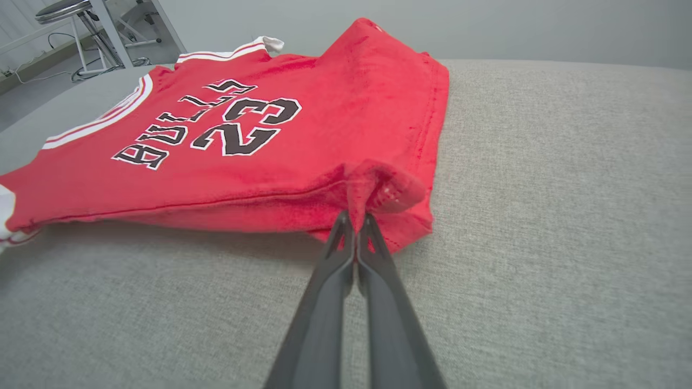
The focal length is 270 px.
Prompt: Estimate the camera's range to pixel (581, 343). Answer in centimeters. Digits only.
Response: 11.5

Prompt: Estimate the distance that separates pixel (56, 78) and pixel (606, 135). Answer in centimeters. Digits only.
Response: 341.0

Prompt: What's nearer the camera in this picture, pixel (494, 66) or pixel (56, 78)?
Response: pixel (494, 66)

